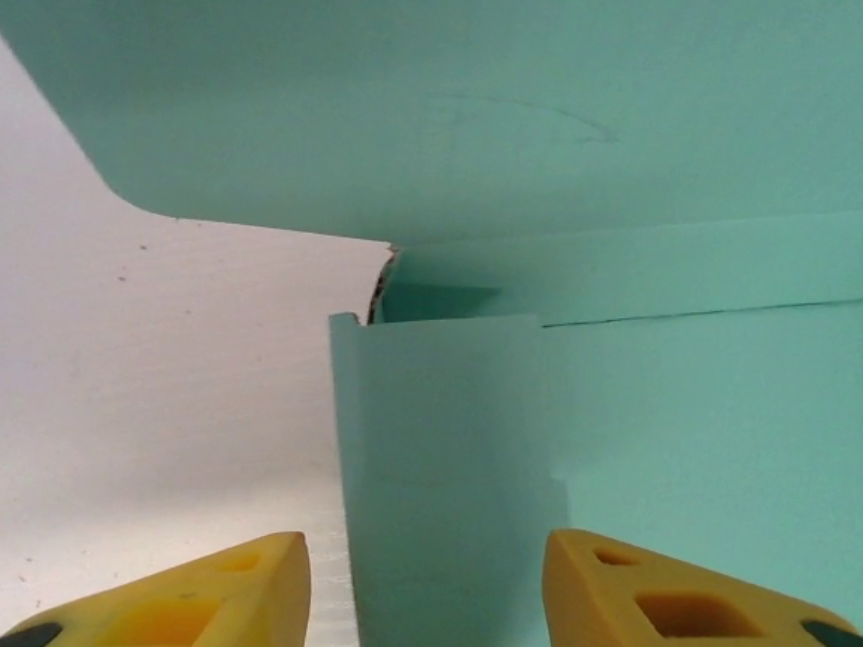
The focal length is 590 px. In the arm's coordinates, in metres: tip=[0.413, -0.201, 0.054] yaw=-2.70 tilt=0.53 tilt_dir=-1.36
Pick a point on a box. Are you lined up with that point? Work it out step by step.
Box: pixel (632, 337)
Spot straight below the gripper: (403, 504)
Gap right in the picture ≈ 0.054 m
Gap up in the picture ≈ 0.040 m
Picture right, in the arm's axes = (cos(yaw), sin(yaw)) = (cos(-2.70), sin(-2.70)) = (-0.904, -0.427)
Picture up, in the arm's axes = (-sin(yaw), cos(yaw)) = (0.427, -0.904)
Move = gap right · picture right + gap up · picture up = 0.054 · (-0.904, -0.427) + 0.040 · (0.427, -0.904) = (-0.032, -0.059) m
Goal = tip + move = (0.413, -0.201) + (-0.032, -0.059) = (0.381, -0.260) m
Distance to move = √((-0.032)² + (-0.059)²) = 0.067 m
Lined up (within 0.02 m)? 0.067 ≥ 0.02, so no
